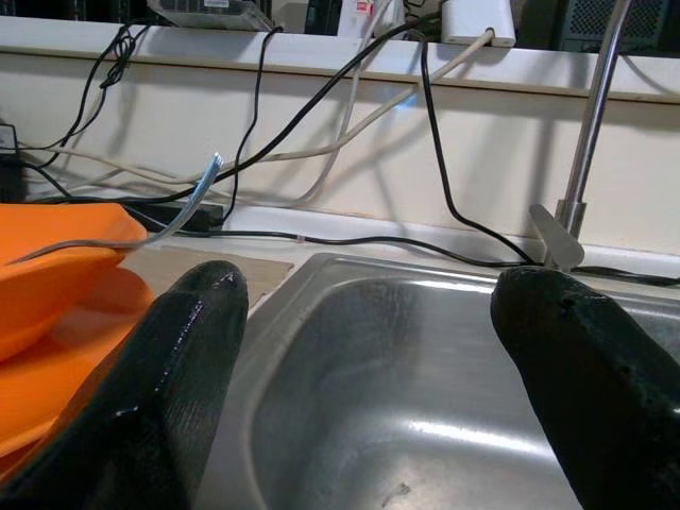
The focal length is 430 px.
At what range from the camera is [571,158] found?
500 mm

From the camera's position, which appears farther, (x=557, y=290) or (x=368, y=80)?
(x=368, y=80)

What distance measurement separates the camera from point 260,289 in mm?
355

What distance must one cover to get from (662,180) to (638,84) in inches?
4.65

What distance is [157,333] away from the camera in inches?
2.61

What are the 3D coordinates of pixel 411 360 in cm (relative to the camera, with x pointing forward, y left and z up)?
(45.2, -7.4, -11.8)

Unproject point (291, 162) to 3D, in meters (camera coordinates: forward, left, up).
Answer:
(0.545, 0.064, 0.112)

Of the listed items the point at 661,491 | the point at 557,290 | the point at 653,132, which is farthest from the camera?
the point at 653,132

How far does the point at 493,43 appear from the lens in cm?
44.5

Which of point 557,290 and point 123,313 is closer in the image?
point 557,290

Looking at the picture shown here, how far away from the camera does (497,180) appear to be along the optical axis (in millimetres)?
518

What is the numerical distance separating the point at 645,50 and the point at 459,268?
0.357 m

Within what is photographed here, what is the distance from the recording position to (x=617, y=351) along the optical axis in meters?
0.064

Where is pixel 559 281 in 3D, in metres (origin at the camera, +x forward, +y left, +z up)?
(0.083, -0.042, -0.006)

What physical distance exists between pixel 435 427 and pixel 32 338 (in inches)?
15.51

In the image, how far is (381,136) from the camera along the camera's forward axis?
20.65 inches

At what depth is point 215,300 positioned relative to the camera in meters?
0.079

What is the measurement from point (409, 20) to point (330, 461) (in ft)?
1.576

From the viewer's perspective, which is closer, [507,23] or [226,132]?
[507,23]

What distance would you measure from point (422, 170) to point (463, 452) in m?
0.323

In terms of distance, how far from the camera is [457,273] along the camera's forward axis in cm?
46.0

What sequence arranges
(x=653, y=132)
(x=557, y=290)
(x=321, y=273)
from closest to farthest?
(x=557, y=290)
(x=321, y=273)
(x=653, y=132)

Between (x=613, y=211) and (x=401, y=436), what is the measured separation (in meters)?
0.360
